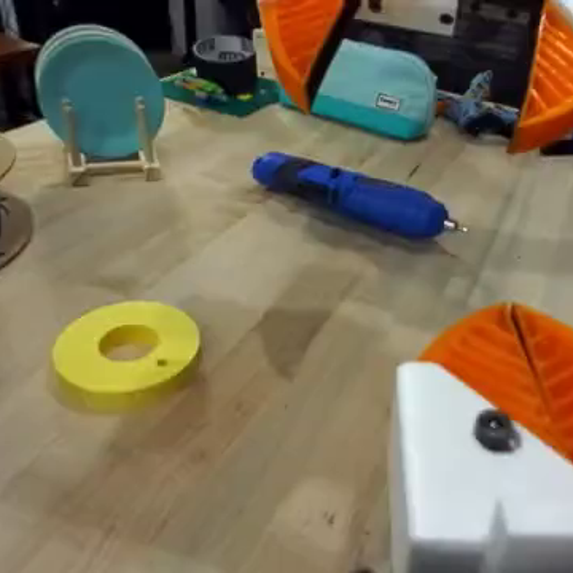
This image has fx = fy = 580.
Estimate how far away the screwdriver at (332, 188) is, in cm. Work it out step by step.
True size ≈ 22.3 cm
Edges: (253, 165), (463, 228)
Apparent size = √((463 − 253)² + (228 − 165)²) = 219 px
Depth = focal length × true size / apparent size = 580 × 22.3 / 219 = 59.1 cm
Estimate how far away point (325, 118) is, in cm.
80.3
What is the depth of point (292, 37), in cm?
26.2
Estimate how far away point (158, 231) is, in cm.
52.0
